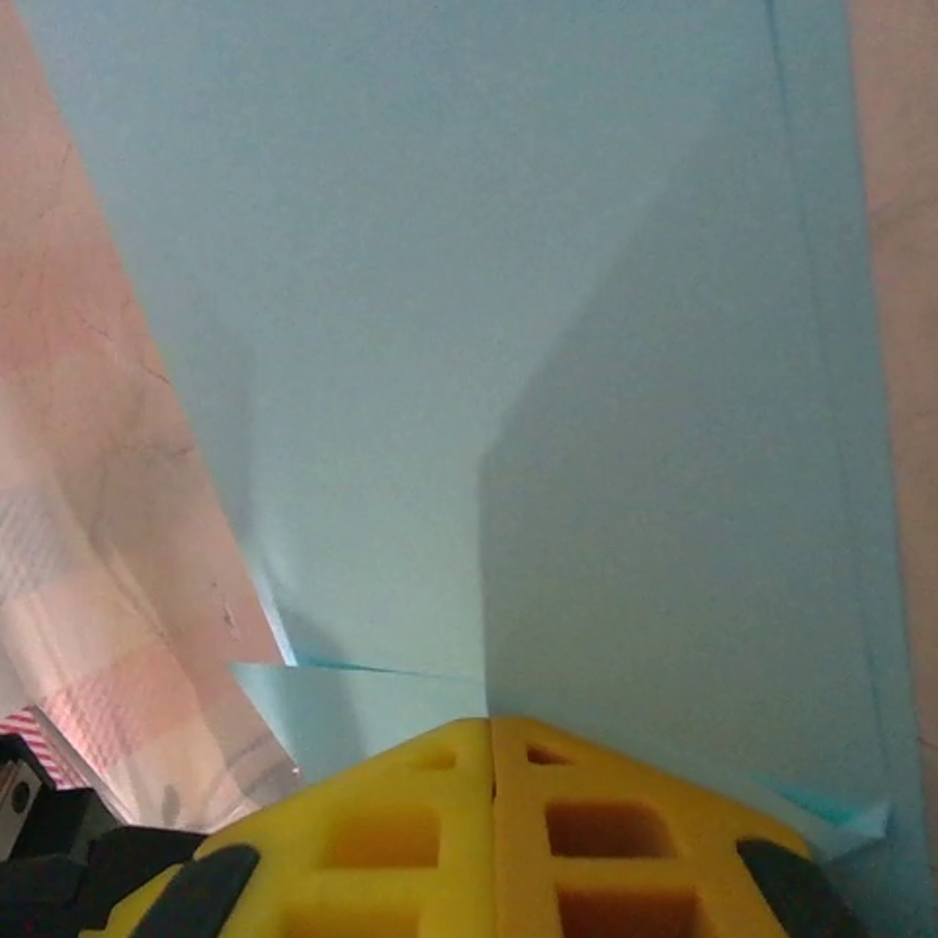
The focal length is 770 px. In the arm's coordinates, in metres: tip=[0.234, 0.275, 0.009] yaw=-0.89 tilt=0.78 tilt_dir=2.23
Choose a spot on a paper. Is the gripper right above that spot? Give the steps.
Paper: at (512, 294)
Where the gripper would land: (508, 751)
Gap right in the image ≈ 0.004 m
Gap up in the image ≈ 0.057 m
Image right, in the arm's axes = (cos(yaw), sin(yaw)) = (cos(-0.89), sin(-0.89)) = (0.629, -0.777)
Image up, in the arm's axes = (-sin(yaw), cos(yaw)) = (0.777, 0.629)
Move = gap right × image right + gap up × image up = 0.004 × (0.629, -0.777) + 0.057 × (0.777, 0.629) = (0.047, 0.033) m
New position = tip + move = (0.234, 0.275) + (0.047, 0.033) = (0.281, 0.308) m
Distance to move = √(0.047² + 0.033²) = 0.057 m
Lined up (within 0.02 m)? 0.057 ≥ 0.02, so no
